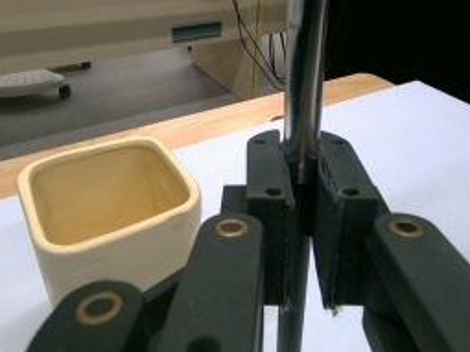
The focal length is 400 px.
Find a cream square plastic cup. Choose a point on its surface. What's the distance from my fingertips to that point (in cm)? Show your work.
Where the fingertips would meet: pixel (289, 168), depth ≈ 11.4 cm
Cream square plastic cup: pixel (109, 194), depth ≈ 25.9 cm
Forward = object depth - fingertip depth = 25.9 - 11.4 = 14.5 cm
Right of the fingertips ≈ -10.4 cm
Down from the fingertips ≈ 2.7 cm
Straight-line distance = √(forward² + right² + down²) = √(14.5² + (-10.4)² + 2.7²) = 18.0 cm
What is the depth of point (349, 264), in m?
0.083
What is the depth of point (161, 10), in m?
1.429
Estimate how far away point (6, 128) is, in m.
1.565
